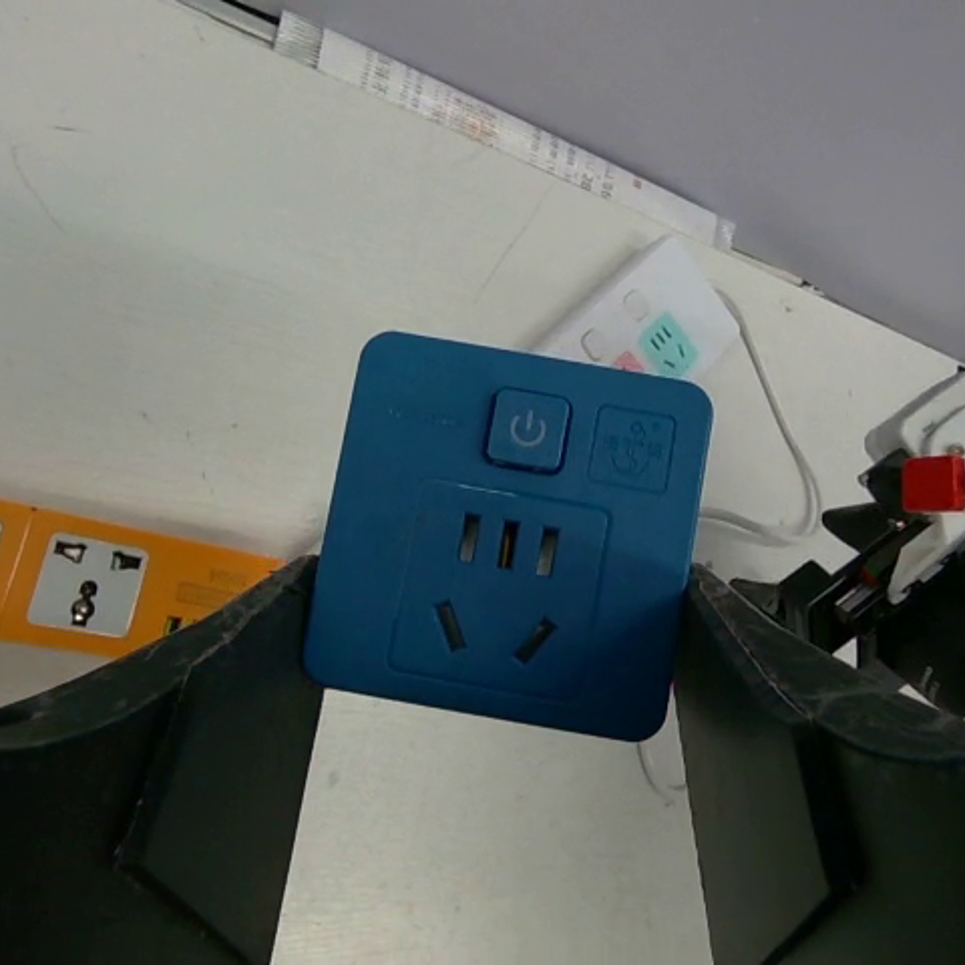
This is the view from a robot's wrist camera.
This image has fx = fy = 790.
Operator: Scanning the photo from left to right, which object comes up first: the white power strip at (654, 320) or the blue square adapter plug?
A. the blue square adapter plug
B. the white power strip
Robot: A.
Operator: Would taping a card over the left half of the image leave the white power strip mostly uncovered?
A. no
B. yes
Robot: B.
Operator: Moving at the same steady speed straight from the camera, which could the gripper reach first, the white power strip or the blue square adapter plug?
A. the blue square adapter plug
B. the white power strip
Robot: A.
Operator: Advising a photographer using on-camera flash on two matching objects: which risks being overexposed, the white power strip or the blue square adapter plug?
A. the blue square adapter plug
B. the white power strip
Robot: A.
